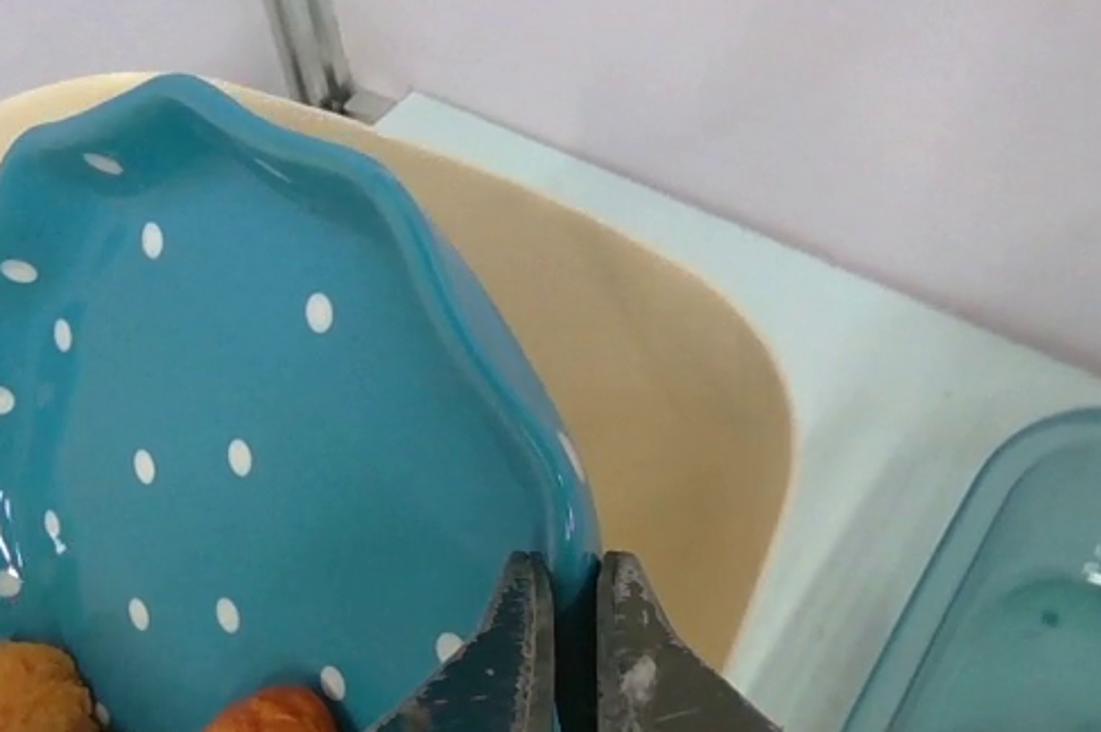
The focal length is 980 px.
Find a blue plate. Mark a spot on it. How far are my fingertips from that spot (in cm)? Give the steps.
Where the fingertips would meet: at (581, 577), depth ≈ 14.9 cm
Blue plate: at (254, 455), depth ≈ 18.6 cm
Forward = object depth − fingertip depth = 18.6 − 14.9 = 3.7 cm
Right of the fingertips ≈ -6.3 cm
Down from the fingertips ≈ -1.9 cm
Distance = √(forward² + right² + down²) = √(3.7² + (-6.3)² + (-1.9)²) = 7.5 cm
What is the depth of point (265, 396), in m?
0.181
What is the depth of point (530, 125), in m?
0.600
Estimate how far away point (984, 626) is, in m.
0.434
